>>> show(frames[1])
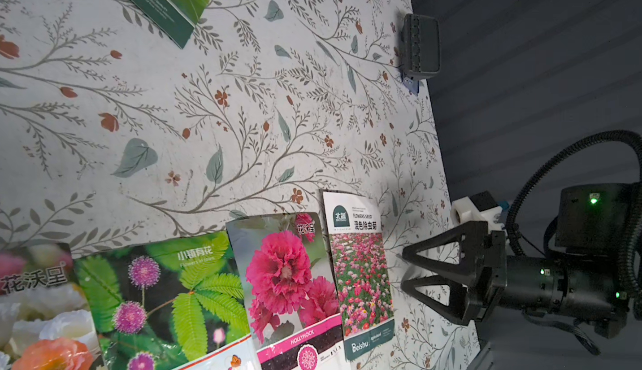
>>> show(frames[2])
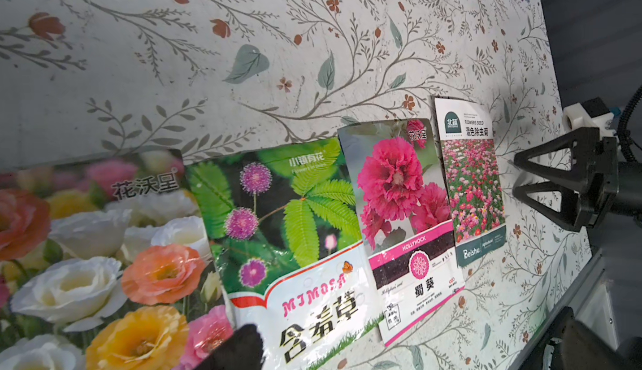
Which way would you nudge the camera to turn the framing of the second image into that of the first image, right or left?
right
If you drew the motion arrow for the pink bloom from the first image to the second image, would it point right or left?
right
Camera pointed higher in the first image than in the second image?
yes
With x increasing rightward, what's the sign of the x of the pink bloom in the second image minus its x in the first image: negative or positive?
positive
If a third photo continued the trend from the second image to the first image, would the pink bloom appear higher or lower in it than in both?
lower
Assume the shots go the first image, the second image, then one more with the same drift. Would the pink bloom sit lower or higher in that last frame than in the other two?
higher
